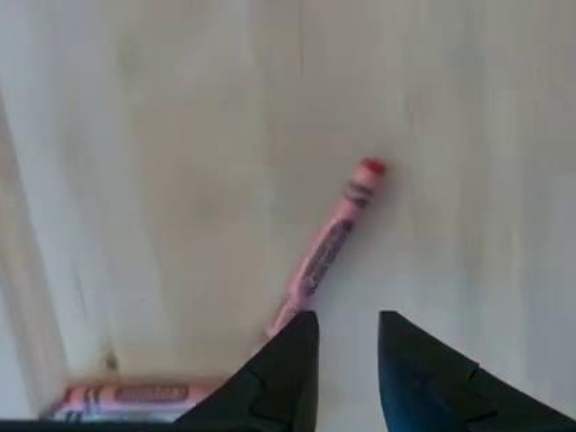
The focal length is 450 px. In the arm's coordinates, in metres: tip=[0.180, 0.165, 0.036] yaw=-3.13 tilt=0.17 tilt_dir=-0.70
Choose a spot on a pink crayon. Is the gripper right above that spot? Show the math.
Pink crayon: at (329, 252)
Going straight down, the gripper lands at: (359, 276)
Gap right in the image ≈ -0.011 m
Gap up in the image ≈ 0.009 m
Image right, in the arm's axes = (cos(yaw), sin(yaw)) = (cos(-3.13), sin(-3.13)) = (-1.000, -0.012)
Image up, in the arm's axes = (-sin(yaw), cos(yaw)) = (0.012, -1.000)
Move = gap right × image right + gap up × image up = -0.011 × (-1.000, -0.012) + 0.009 × (0.012, -1.000) = (0.011, -0.009) m
New position = tip + move = (0.180, 0.165) + (0.011, -0.009) = (0.191, 0.156) m
Distance to move = √(0.011² + (-0.009)²) = 0.014 m
Lined up (within 0.02 m)? 0.014 < 0.02, so yes
